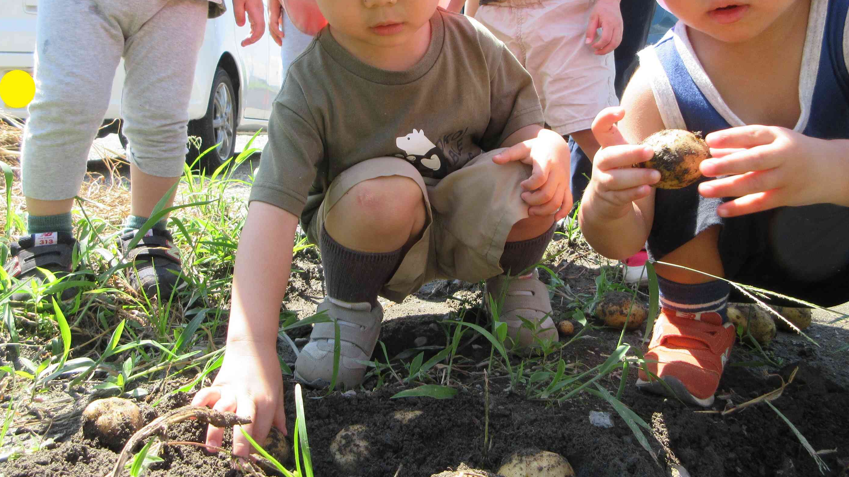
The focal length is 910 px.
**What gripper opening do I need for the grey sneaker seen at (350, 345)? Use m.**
The width across the grey sneaker seen at (350, 345) works out to 0.056 m.

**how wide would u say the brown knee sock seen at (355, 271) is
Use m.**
The estimated width of the brown knee sock seen at (355, 271) is 0.061 m.

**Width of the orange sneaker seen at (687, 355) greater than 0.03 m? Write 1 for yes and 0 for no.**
1

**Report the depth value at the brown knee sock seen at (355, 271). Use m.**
The z-distance from the camera to the brown knee sock seen at (355, 271) is 0.806 m.

